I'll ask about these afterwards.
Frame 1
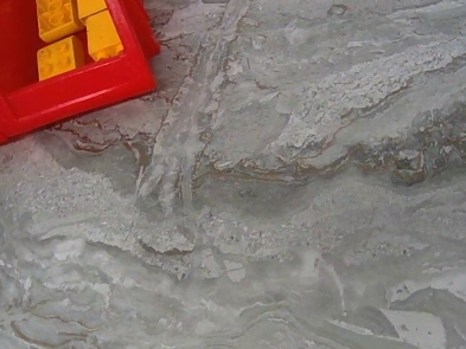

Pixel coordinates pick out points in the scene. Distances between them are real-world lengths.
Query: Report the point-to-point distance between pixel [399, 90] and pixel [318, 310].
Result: 15.4 cm
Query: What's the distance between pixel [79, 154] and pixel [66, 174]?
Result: 1.9 cm
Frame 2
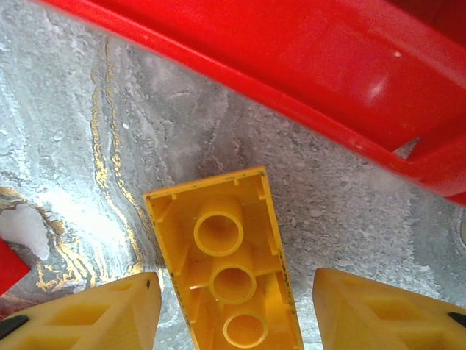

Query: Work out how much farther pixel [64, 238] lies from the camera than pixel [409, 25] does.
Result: 6.0 cm
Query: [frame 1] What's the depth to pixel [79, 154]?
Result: 36.4 cm
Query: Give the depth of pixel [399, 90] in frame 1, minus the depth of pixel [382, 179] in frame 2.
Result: 20.8 cm
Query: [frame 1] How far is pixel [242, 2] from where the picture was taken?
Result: 38.2 cm
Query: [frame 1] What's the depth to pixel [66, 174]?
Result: 35.9 cm
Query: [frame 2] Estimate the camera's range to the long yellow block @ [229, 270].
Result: 8.7 cm
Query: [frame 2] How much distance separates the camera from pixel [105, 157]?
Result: 9.4 cm
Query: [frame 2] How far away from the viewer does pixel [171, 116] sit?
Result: 9.0 cm
